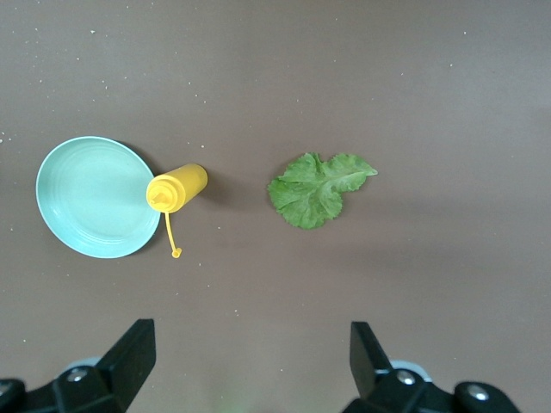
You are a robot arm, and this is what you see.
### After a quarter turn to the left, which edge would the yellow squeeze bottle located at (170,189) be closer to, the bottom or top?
bottom

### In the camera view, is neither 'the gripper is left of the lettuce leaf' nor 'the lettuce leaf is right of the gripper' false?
yes

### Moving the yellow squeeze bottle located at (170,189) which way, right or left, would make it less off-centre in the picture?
right

